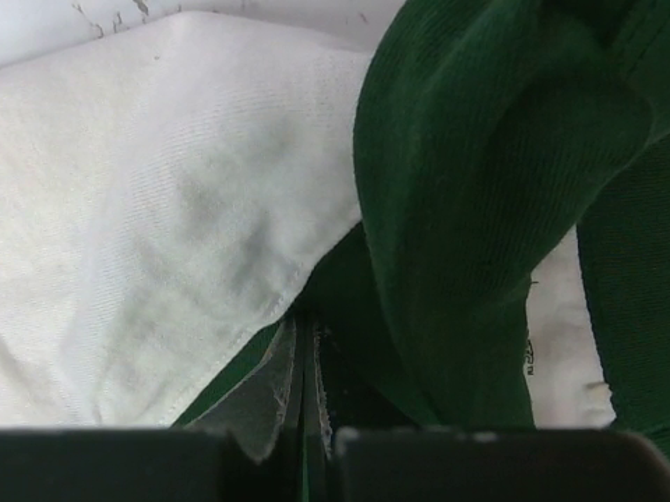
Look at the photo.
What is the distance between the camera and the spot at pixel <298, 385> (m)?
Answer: roughly 0.097 m
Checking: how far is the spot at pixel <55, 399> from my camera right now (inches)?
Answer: roughly 6.4 in
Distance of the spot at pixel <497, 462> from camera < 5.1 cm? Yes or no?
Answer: yes
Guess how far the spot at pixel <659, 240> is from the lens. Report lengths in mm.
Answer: roughly 140 mm
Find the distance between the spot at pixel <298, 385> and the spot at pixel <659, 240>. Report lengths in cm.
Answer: roughly 10.2 cm
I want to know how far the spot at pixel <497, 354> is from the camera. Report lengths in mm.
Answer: roughly 139 mm
